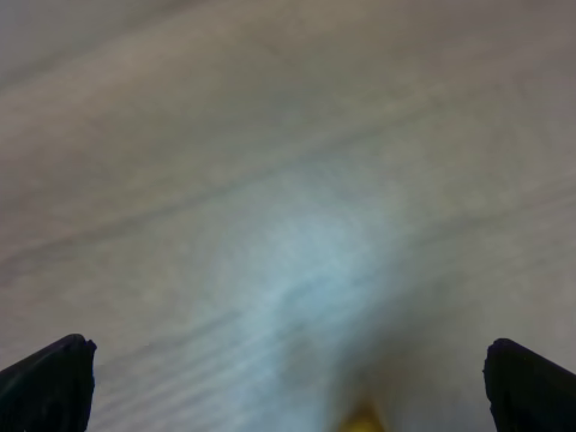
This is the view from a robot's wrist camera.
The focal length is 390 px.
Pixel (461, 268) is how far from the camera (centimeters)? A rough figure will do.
24 cm, roughly.
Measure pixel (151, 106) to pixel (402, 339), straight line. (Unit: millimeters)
Close to 248 mm.
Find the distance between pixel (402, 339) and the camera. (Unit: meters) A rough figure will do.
Approximately 0.24 m.
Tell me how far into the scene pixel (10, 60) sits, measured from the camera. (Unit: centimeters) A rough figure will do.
33 cm or so.
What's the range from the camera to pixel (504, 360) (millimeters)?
Looks like 86 mm.
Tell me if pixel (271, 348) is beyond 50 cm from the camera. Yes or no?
No.
